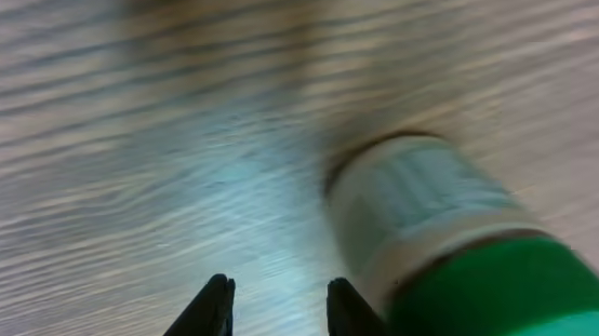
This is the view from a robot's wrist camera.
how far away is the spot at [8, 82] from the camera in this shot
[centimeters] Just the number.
10

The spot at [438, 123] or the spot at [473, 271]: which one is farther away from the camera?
spot at [438, 123]

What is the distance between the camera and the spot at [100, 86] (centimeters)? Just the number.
11

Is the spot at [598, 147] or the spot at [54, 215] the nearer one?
spot at [54, 215]

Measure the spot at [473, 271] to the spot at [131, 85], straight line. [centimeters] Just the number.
12

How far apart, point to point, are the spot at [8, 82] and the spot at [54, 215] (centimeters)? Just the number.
5

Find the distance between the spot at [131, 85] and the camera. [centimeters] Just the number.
11

